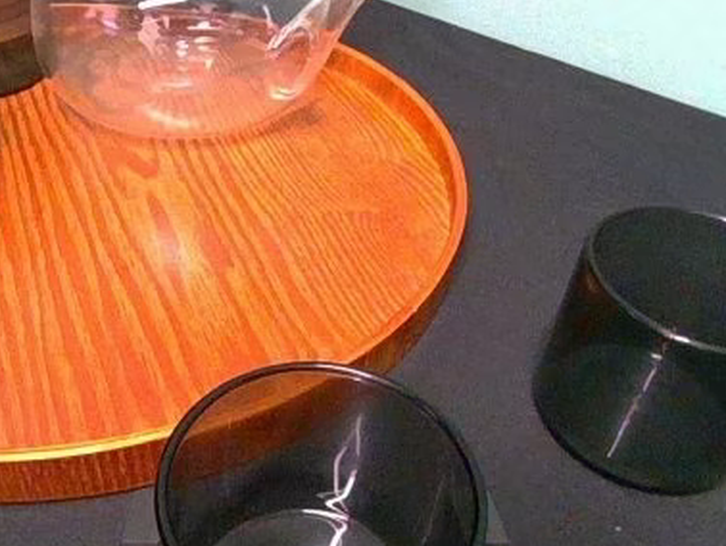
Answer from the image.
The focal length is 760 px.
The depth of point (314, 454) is 193 millimetres.
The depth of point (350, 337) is 266 millimetres.
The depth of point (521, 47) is 513 millimetres.
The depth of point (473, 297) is 299 millimetres.
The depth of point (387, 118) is 396 millimetres.
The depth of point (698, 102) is 466 millimetres.
